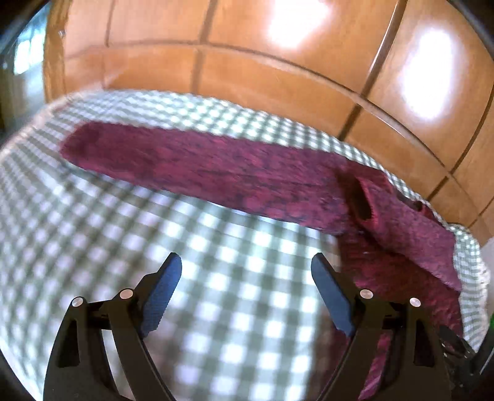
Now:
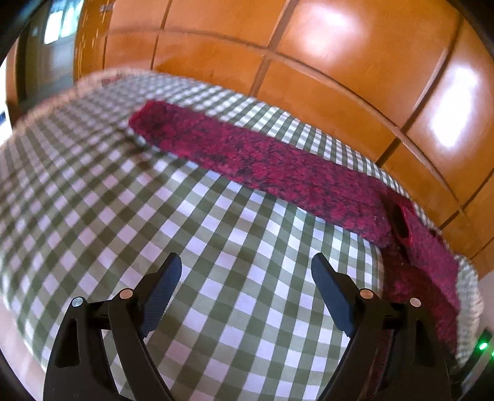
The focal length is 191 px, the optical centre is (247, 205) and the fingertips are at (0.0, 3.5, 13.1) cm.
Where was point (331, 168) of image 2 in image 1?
[263, 151]
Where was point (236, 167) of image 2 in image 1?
[151, 174]
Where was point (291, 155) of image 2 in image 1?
[212, 146]
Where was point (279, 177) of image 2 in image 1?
[192, 174]
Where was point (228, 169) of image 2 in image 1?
[144, 178]
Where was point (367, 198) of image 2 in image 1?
[313, 177]
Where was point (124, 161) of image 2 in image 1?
[55, 185]
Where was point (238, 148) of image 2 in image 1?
[155, 153]
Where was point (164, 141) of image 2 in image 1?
[87, 161]
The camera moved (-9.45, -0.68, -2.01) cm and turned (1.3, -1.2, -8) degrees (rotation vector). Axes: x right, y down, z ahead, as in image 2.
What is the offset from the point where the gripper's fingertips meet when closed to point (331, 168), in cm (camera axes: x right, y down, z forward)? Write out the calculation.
Match in image 1: (263, 151)
Lens distortion: too large to triangulate
Estimated depth ≈ 29.0 cm
Right of the camera ≈ 13.9 cm
Down from the camera ≈ -6.1 cm
From the fingertips = (right, down, depth) − fingertips = (13.9, -6.1, 29.0) − (0.0, 3.5, 13.1) = (13.9, -9.6, 15.9) cm
Would closing now pinch that exact spot? no
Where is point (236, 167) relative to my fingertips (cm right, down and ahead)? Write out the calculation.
Match in image 1: (151, 174)
Lens distortion: too large to triangulate
Estimated depth ≈ 21.7 cm
Right of the camera = (x − centre x) × depth ÷ focal length = (236 − 247) × 21.7 ÷ 191 = -1.2 cm
Down from the camera = (y − centre y) × depth ÷ focal length = (167 − 205) × 21.7 ÷ 191 = -4.3 cm
From the fingertips = (right, down, depth) − fingertips = (-1.2, -4.3, 21.7) − (0.0, 3.5, 13.1) = (-1.2, -7.8, 8.6) cm
Would closing now pinch that exact spot? no
